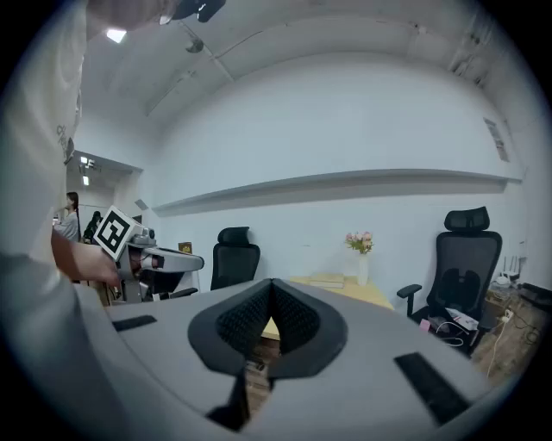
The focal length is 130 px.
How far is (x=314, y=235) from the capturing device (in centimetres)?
101.1

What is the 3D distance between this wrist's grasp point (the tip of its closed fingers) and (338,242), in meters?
0.984

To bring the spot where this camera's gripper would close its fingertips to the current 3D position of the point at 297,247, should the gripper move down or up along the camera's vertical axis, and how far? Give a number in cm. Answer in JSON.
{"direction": "down", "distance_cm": 20.0}

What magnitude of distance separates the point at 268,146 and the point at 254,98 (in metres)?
0.737

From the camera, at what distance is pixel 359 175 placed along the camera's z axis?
2.821ft

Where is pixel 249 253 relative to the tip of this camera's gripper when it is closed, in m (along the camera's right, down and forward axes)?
(-0.207, 0.253, 0.946)

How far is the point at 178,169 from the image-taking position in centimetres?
146.9

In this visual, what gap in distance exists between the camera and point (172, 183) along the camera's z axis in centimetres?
150.3

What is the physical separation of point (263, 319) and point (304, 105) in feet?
4.592

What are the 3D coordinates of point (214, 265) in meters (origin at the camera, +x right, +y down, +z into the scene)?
(-0.596, 0.476, 1.163)

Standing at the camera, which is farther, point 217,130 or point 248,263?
point 217,130

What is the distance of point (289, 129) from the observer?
969mm

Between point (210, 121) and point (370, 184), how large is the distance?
6.290 ft

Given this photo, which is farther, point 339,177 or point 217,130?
point 217,130

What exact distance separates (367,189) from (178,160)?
2.232 metres

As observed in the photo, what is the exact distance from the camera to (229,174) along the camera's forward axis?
1133 millimetres

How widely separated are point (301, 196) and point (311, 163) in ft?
0.945

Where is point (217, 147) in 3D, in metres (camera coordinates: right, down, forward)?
(-0.614, -0.740, 1.231)

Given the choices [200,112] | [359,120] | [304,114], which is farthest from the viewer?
[200,112]

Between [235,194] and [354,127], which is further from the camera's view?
[235,194]

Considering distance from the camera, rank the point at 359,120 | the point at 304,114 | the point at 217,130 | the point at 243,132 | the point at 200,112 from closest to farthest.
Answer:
the point at 359,120
the point at 304,114
the point at 243,132
the point at 217,130
the point at 200,112

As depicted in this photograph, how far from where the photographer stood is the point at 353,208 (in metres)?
0.922

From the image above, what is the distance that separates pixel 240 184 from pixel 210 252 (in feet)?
2.878

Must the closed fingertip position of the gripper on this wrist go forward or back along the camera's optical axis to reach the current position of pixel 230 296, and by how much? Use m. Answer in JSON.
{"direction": "back", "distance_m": 0.032}

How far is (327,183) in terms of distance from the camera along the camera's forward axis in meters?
1.000

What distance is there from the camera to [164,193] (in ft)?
5.150

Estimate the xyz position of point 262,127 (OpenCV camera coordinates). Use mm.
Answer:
(-117, -819, 1059)
